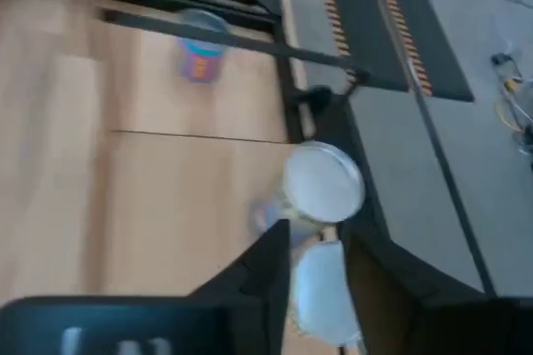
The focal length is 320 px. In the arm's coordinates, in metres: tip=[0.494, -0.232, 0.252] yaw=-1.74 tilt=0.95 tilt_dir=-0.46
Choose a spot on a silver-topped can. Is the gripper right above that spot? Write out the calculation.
Silver-topped can: pixel (320, 287)
Spot straight below the gripper: (197, 322)
Gap right in the picture ≈ 0.059 m
Gap up in the picture ≈ 0.010 m
Picture right, in the arm's axes = (cos(yaw), sin(yaw)) = (cos(-1.74), sin(-1.74)) = (-0.168, -0.986)
Picture up, in the arm's axes = (-sin(yaw), cos(yaw)) = (0.986, -0.168)
Move = gap right × picture right + gap up × picture up = 0.059 × (-0.168, -0.986) + 0.010 × (0.986, -0.168) = (0.000, -0.060) m
New position = tip + move = (0.494, -0.232) + (0.000, -0.060) = (0.494, -0.292) m
Distance to move = √(0.000² + (-0.060)²) = 0.060 m
Lined up (within 0.02 m)? 0.060 ≥ 0.02, so no
